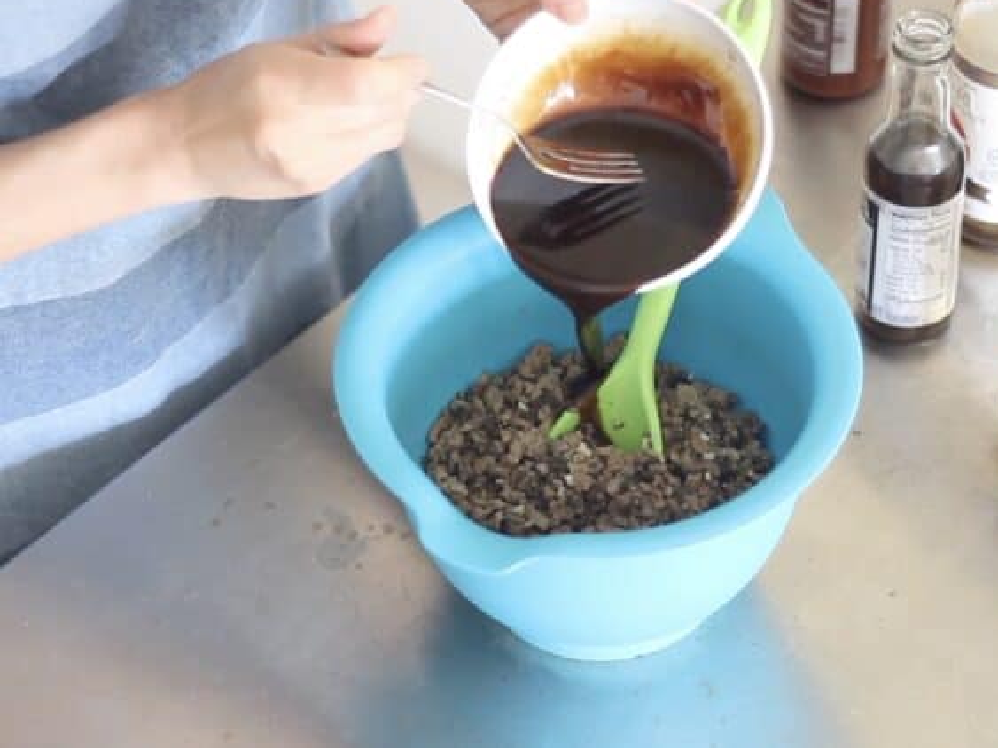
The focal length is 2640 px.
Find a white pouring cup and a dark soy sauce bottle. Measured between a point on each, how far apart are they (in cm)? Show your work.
White pouring cup: at (630, 22), depth ~ 115.7 cm
Dark soy sauce bottle: at (912, 194), depth ~ 121.2 cm
Gap across the image ~ 14.8 cm
Depth gap = 121.2 - 115.7 = 5.5 cm
Distance = sqrt(gap across the image**2 + depth gap**2) = sqrt(14.8**2 + 5.5**2) = 15.8 cm
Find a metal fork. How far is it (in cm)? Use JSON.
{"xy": [557, 151], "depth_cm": 115.2}
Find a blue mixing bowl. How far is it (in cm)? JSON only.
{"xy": [708, 335], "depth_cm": 123.6}
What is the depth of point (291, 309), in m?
1.362
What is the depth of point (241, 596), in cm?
120.6
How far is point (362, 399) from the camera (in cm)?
112.3
